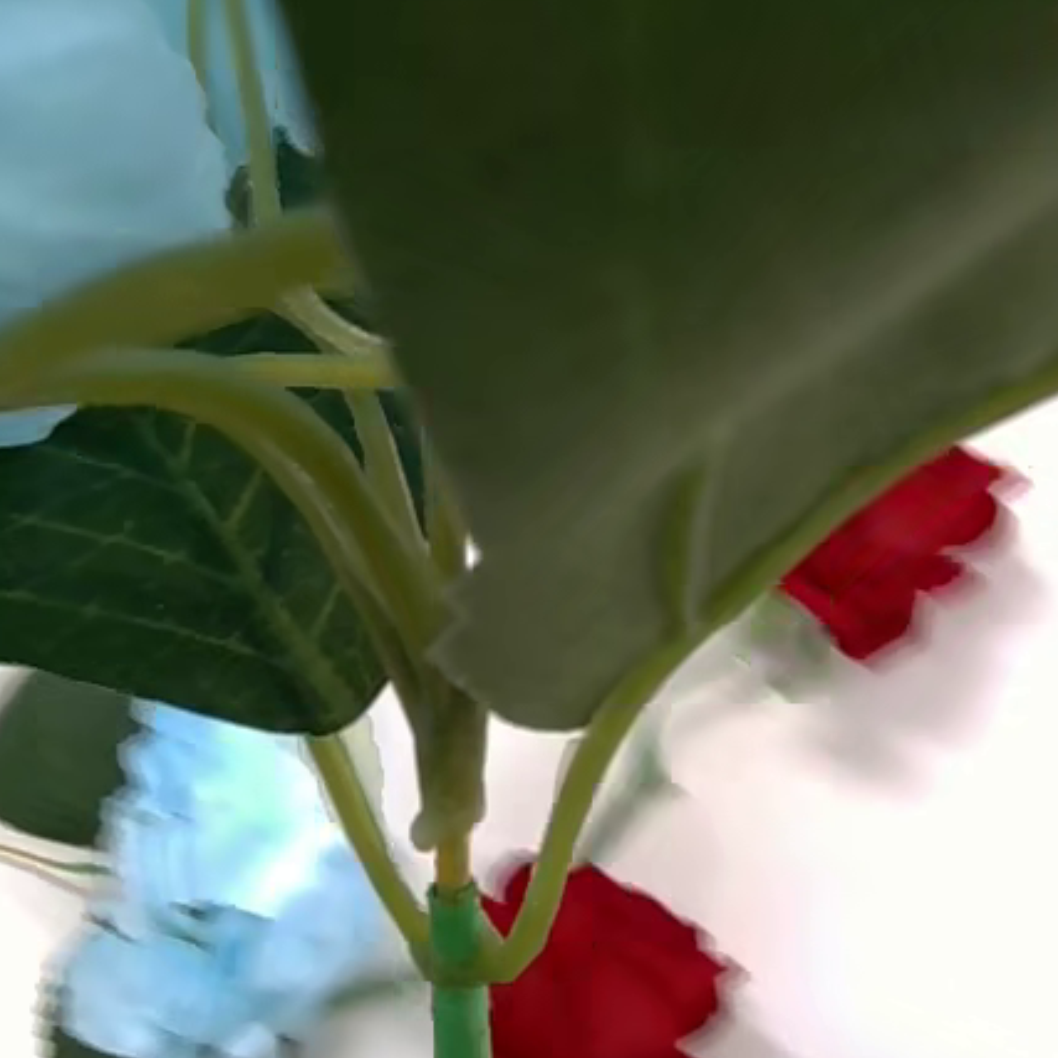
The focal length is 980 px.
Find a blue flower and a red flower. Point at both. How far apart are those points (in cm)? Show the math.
Blue flower: pixel (231, 908), depth ≈ 31.6 cm
Red flower: pixel (870, 578), depth ≈ 26.9 cm
Gap across the image ≈ 21.5 cm
Depth gap = 31.6 − 26.9 = 4.7 cm
Total distance = √(gap across the image² + depth gap²) = √(21.5² + 4.7²) = 22.0 cm
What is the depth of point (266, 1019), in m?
0.333
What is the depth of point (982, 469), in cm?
26.9
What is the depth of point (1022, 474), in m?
0.305
